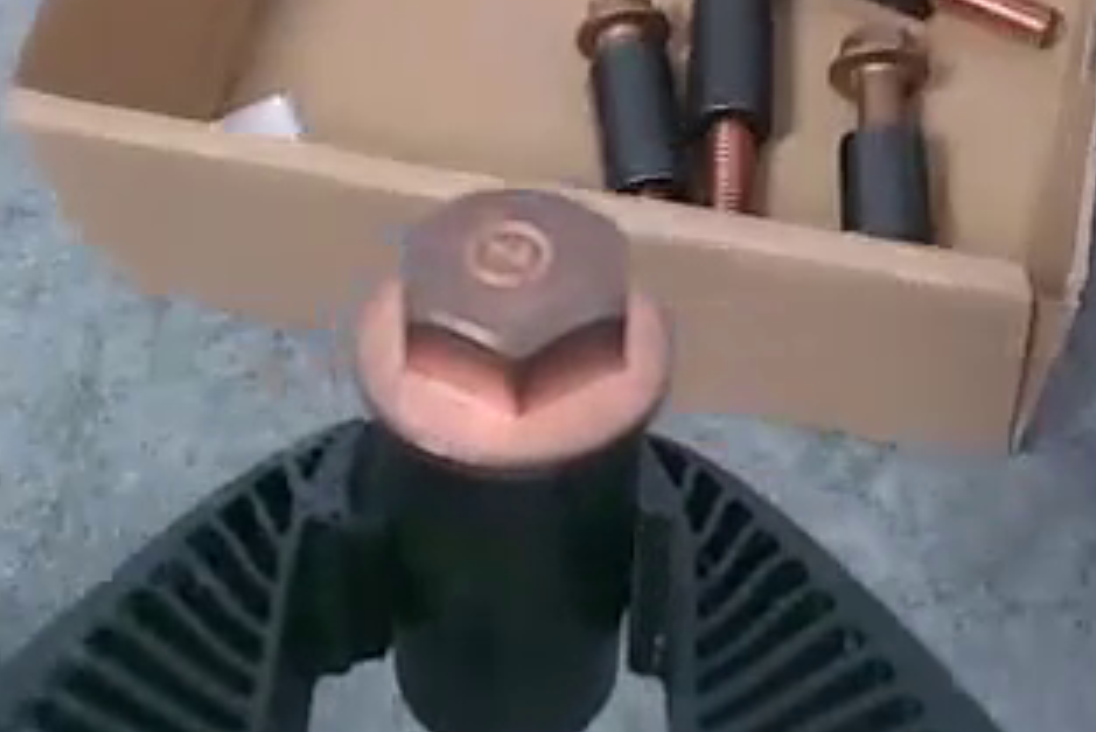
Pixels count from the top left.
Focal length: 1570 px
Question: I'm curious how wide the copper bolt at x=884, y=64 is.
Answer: 1.9 cm

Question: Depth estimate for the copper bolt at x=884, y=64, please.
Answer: 32.5 cm

